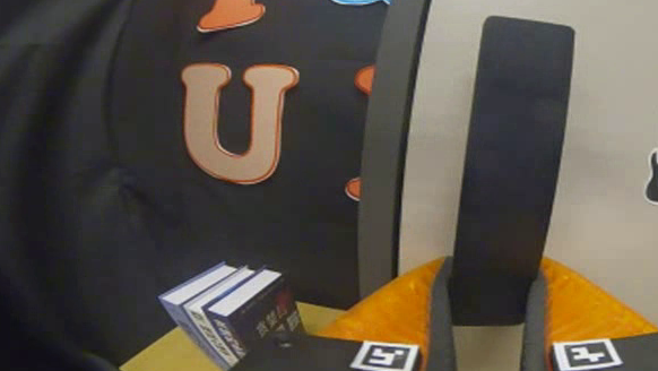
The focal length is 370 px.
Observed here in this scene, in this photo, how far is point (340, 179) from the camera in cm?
77.3

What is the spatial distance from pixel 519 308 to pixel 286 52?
0.785 meters

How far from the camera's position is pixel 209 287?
1.683ft

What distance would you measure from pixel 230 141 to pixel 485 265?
80.3 cm

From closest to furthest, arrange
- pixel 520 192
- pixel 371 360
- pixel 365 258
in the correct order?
pixel 371 360
pixel 520 192
pixel 365 258

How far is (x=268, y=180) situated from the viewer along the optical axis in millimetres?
833

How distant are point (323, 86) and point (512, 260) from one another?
699 mm

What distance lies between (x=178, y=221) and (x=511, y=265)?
38.62 inches

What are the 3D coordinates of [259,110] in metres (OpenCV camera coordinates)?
(-0.164, -0.181, 0.814)

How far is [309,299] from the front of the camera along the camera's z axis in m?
0.860

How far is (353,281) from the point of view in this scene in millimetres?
809

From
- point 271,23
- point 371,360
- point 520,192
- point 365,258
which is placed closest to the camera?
point 371,360

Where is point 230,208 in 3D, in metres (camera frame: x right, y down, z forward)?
(-0.247, 0.068, 0.888)

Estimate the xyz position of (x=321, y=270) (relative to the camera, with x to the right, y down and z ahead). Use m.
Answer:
(-0.029, 0.218, 0.832)

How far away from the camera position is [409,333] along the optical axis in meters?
0.096

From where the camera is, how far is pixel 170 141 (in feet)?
3.041

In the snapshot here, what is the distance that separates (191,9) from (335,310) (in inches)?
36.91

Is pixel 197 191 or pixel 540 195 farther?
pixel 197 191

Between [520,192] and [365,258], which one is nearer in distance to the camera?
[520,192]

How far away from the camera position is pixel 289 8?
0.781 metres

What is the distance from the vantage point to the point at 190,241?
961mm

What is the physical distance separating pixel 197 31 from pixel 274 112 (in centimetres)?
37.1

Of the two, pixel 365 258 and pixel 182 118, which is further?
pixel 182 118
